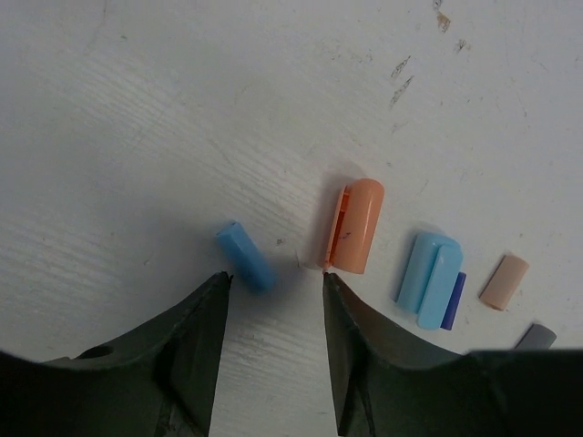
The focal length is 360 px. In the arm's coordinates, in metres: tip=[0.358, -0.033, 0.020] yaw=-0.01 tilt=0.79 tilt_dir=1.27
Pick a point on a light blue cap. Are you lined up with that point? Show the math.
Light blue cap: pixel (430, 278)
Going straight down, the gripper lands at: (273, 275)
Offset right in the image ≈ 0.073 m
Offset up in the image ≈ -0.003 m
Image right, in the arm's axes = (cos(yaw), sin(yaw)) = (cos(-0.01), sin(-0.01)) = (1.000, -0.010)
Image up, in the arm's axes = (-sin(yaw), cos(yaw)) = (0.010, 1.000)
Move = offset right × image right + offset up × image up = 0.073 × (1.000, -0.010) + (-0.003) × (0.010, 1.000) = (0.073, -0.004) m
Target = tip + move = (0.358, -0.033) + (0.073, -0.004) = (0.431, -0.037) m
Distance to move = √(0.073² + (-0.004)²) = 0.073 m
Lined up (within 0.02 m)? 0.073 ≥ 0.02, so no
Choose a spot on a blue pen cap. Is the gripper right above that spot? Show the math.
Blue pen cap: pixel (244, 258)
Going straight down, the gripper lands at: (273, 275)
Offset right in the image ≈ -0.013 m
Offset up in the image ≈ 0.009 m
Image right, in the arm's axes = (cos(yaw), sin(yaw)) = (cos(-0.01), sin(-0.01)) = (1.000, -0.010)
Image up, in the arm's axes = (-sin(yaw), cos(yaw)) = (0.010, 1.000)
Move = offset right × image right + offset up × image up = -0.013 × (1.000, -0.010) + 0.009 × (0.010, 1.000) = (-0.013, 0.009) m
Target = tip + move = (0.358, -0.033) + (-0.013, 0.009) = (0.345, -0.024) m
Distance to move = √((-0.013)² + 0.009²) = 0.016 m
Lined up (within 0.02 m)? 0.016 < 0.02, so yes
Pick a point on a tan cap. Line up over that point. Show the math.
Tan cap: pixel (504, 281)
Going straight down, the gripper lands at: (273, 275)
Offset right in the image ≈ 0.128 m
Offset up in the image ≈ -0.012 m
Image right, in the arm's axes = (cos(yaw), sin(yaw)) = (cos(-0.01), sin(-0.01)) = (1.000, -0.010)
Image up, in the arm's axes = (-sin(yaw), cos(yaw)) = (0.010, 1.000)
Move = offset right × image right + offset up × image up = 0.128 × (1.000, -0.010) + (-0.012) × (0.010, 1.000) = (0.128, -0.013) m
Target = tip + move = (0.358, -0.033) + (0.128, -0.013) = (0.486, -0.046) m
Distance to move = √(0.128² + (-0.013)²) = 0.129 m
Lined up to begin with (within 0.02 m)? 0.129 ≥ 0.02, so no
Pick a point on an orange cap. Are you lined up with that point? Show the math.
Orange cap: pixel (355, 226)
Going straight down, the gripper lands at: (273, 275)
Offset right in the image ≈ 0.031 m
Offset up in the image ≈ 0.023 m
Image right, in the arm's axes = (cos(yaw), sin(yaw)) = (cos(-0.01), sin(-0.01)) = (1.000, -0.010)
Image up, in the arm's axes = (-sin(yaw), cos(yaw)) = (0.010, 1.000)
Move = offset right × image right + offset up × image up = 0.031 × (1.000, -0.010) + 0.023 × (0.010, 1.000) = (0.031, 0.023) m
Target = tip + move = (0.358, -0.033) + (0.031, 0.023) = (0.389, -0.010) m
Distance to move = √(0.031² + 0.023²) = 0.039 m
Lined up (within 0.02 m)? 0.039 ≥ 0.02, so no
